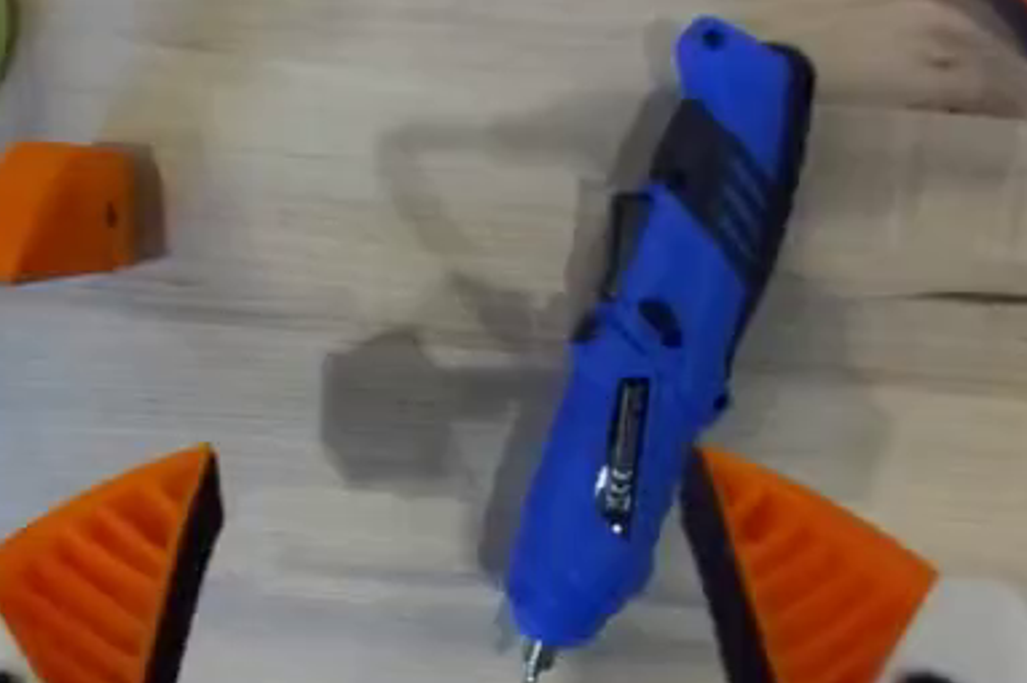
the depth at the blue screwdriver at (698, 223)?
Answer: 30 centimetres
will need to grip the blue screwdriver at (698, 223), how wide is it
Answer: 5 centimetres
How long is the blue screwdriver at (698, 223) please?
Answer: 21 centimetres
